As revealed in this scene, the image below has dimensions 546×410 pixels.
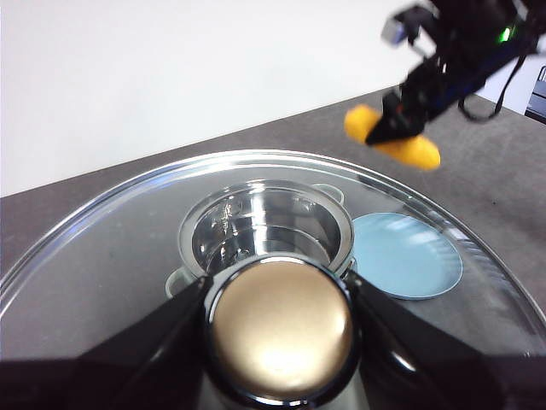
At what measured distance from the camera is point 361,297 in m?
0.11

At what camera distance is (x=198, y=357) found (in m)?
0.11

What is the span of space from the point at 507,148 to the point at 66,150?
97.6 cm

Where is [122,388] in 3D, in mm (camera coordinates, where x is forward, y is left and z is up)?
(69, 28, -32)

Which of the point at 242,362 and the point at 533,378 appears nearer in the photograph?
the point at 533,378

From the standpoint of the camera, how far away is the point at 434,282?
0.60m

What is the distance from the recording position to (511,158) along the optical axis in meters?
0.86

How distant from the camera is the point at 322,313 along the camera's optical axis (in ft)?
0.33

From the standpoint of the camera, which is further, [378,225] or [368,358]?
[378,225]

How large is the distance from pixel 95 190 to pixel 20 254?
19.1 centimetres

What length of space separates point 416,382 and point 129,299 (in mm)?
575

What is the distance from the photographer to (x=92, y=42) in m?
0.73

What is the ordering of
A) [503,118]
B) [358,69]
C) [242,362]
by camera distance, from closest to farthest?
[242,362]
[503,118]
[358,69]

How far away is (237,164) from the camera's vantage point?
0.37 metres

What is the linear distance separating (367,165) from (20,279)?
741mm

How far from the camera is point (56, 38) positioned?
0.70 meters

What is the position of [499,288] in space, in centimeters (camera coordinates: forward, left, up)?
(19.9, -11.2, -4.2)

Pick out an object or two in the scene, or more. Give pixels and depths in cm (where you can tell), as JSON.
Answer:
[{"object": "corn", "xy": [417, 153], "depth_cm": 47.0}, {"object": "open pot", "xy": [266, 224]}, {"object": "plate", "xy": [409, 257], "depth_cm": 64.1}, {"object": "lid", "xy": [103, 248], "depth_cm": 65.8}]
